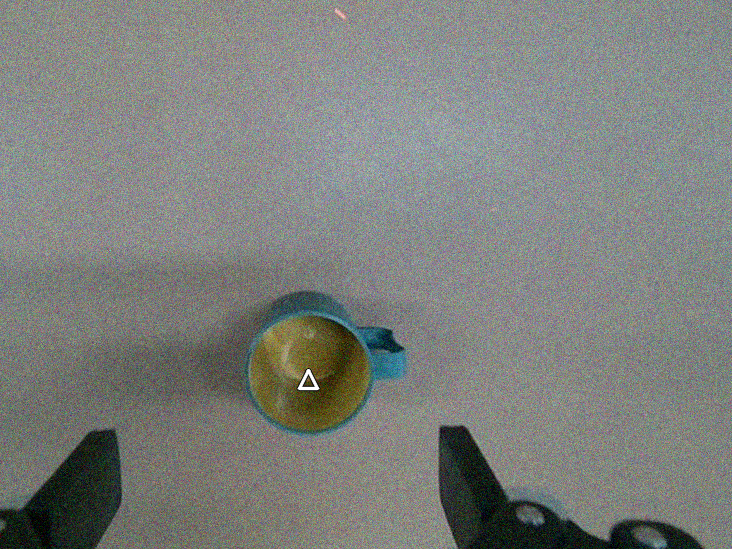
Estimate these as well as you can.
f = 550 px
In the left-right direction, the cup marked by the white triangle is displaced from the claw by 0.8 centimeters right.
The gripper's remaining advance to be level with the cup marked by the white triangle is 24.0 centimeters.
